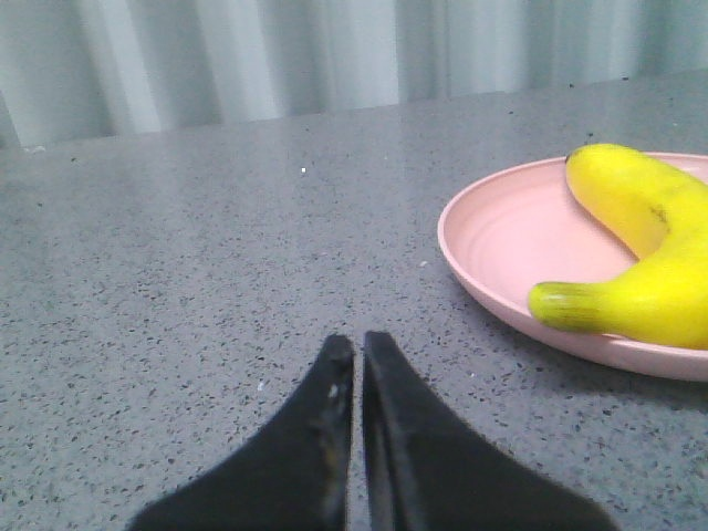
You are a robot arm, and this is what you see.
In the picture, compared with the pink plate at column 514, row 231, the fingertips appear lower.
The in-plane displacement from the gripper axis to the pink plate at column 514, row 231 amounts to 9.6 cm to the right and 3.3 cm down.
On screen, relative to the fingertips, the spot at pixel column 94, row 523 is lower.
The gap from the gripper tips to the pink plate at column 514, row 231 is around 22.5 cm.
